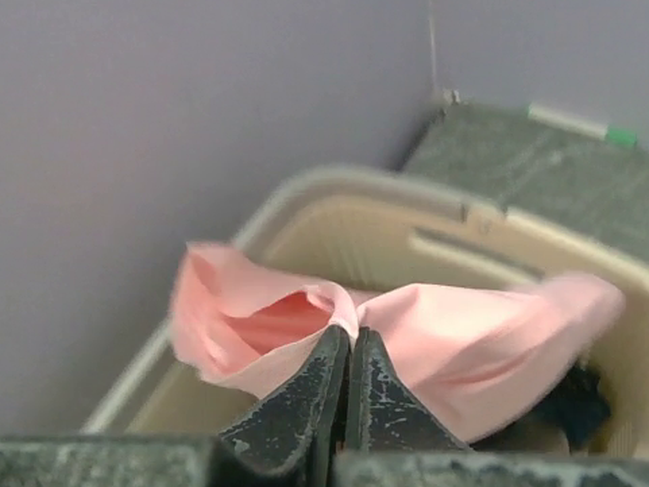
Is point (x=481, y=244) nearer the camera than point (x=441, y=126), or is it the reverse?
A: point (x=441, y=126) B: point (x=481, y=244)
B: point (x=481, y=244)
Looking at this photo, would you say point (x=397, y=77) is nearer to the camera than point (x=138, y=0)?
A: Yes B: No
B: No
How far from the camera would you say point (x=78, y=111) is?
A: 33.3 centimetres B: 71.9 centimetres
A: 33.3 centimetres
